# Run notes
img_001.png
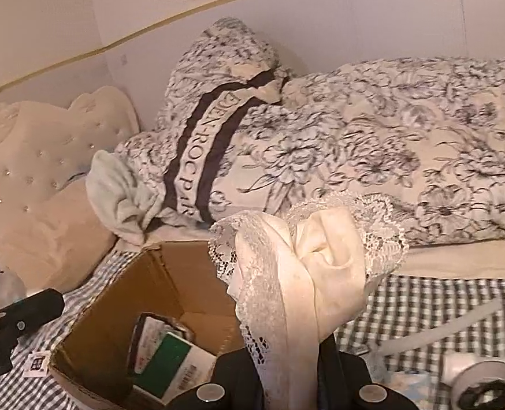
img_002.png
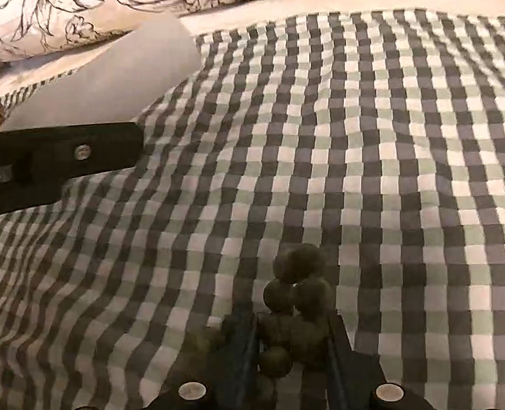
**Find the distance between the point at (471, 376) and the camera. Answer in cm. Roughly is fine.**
The camera sees the point at (471, 376) at a depth of 10 centimeters.

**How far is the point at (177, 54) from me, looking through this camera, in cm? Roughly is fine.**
The distance from the camera to the point at (177, 54) is 13 centimeters.

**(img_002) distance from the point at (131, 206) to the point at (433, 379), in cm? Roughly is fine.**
The distance from the point at (131, 206) to the point at (433, 379) is 19 centimeters.

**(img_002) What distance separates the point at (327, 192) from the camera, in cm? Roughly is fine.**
Seen from the camera, the point at (327, 192) lies at a depth of 18 centimeters.

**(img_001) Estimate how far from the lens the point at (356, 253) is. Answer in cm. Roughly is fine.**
The distance from the camera to the point at (356, 253) is 10 centimeters.

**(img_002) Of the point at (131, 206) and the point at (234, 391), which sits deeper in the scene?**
Depth comparison of the point at (131, 206) and the point at (234, 391): the farther is the point at (131, 206).

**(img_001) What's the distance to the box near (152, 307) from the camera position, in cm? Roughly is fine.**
The photo places the box near (152, 307) at a depth of 54 centimeters.

